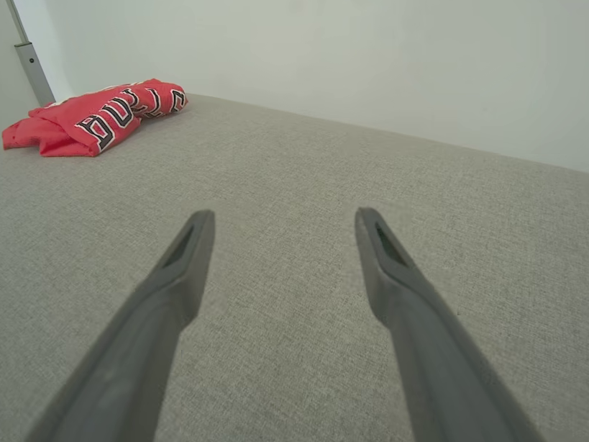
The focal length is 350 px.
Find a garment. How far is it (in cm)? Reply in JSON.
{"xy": [83, 124], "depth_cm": 38.6}
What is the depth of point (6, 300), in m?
0.230
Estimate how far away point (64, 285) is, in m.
0.234
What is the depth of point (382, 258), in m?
0.087
